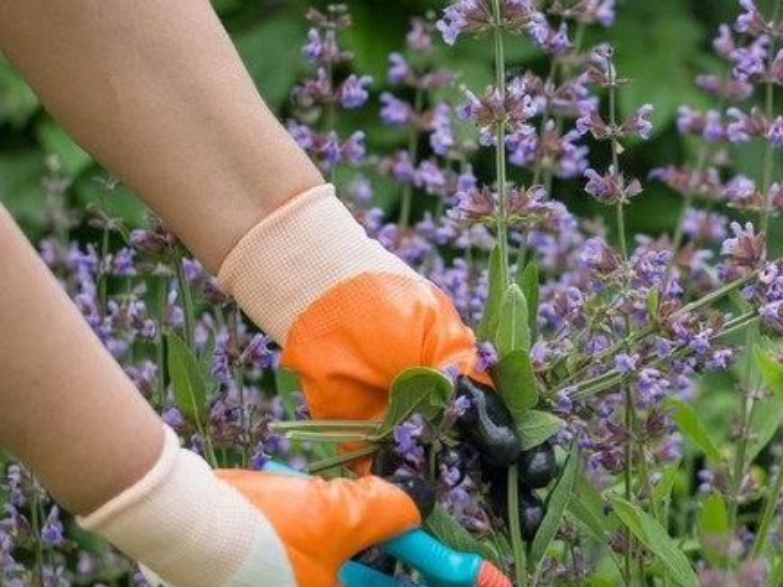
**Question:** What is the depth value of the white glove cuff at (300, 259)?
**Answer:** Roughly 138 centimetres.

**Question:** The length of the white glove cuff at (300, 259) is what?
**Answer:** Roughly 8 centimetres.

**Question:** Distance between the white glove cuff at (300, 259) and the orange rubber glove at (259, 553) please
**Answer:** Roughly 20 centimetres.

